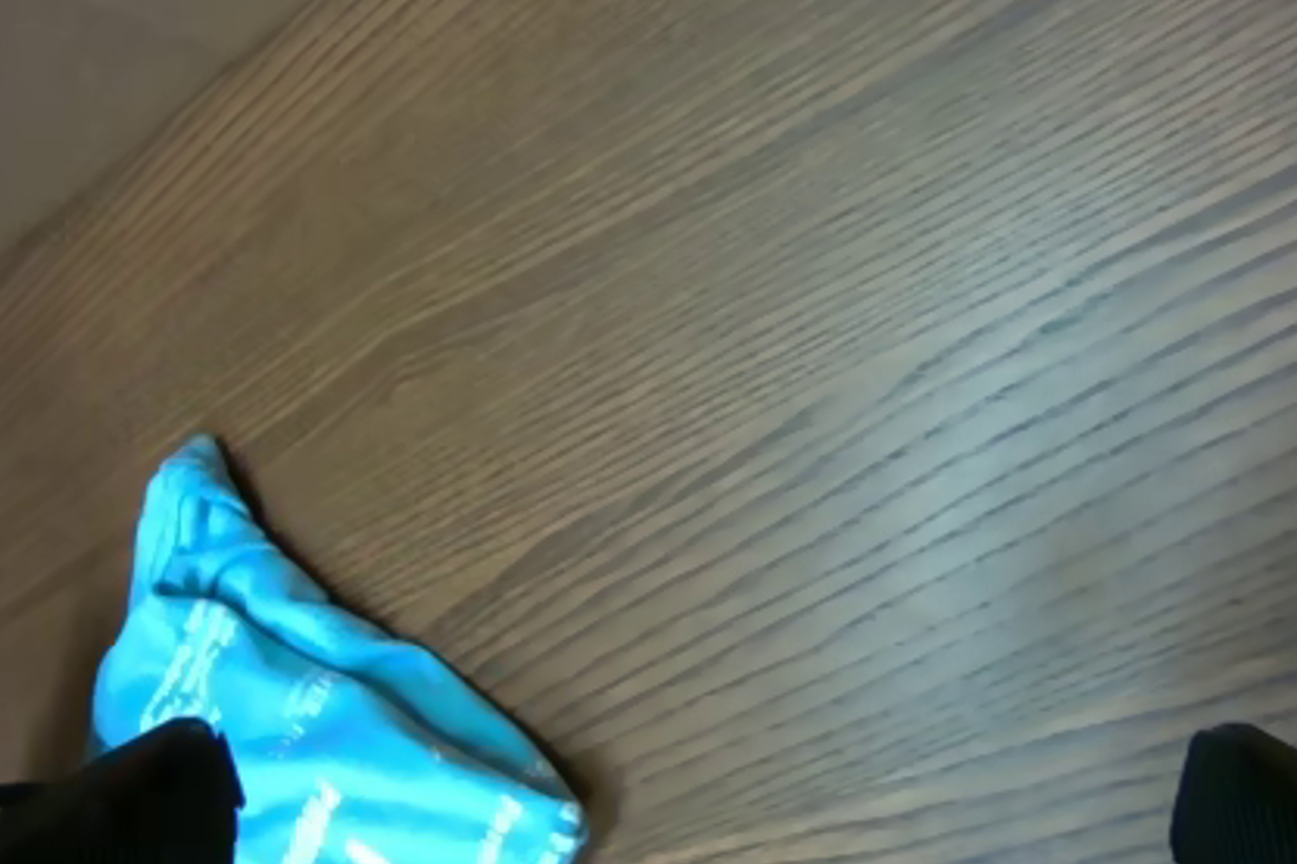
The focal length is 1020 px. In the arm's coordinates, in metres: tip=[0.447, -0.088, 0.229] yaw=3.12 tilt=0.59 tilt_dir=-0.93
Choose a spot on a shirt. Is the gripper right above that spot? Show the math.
Shirt: pixel (341, 753)
Where the gripper would land: (1000, 540)
Offset right in the picture ~ -0.233 m
Offset up in the picture ~ -0.088 m
Picture right, in the arm's axes = (cos(yaw), sin(yaw)) = (cos(3.12), sin(3.12)) = (-1.000, 0.022)
Picture up, in the arm's axes = (-sin(yaw), cos(yaw)) = (-0.022, -1.000)
Move = offset right * picture right + offset up * picture up = -0.233 * (-1.000, 0.022) + (-0.088) * (-0.022, -1.000) = (0.235, 0.083) m
Target = tip + move = (0.447, -0.088) + (0.235, 0.083) = (0.682, -0.005) m
Distance to move = sqrt(0.235**2 + 0.083**2) = 0.249 m
Lined up (within 0.02 m)? 0.249 >= 0.02, so no
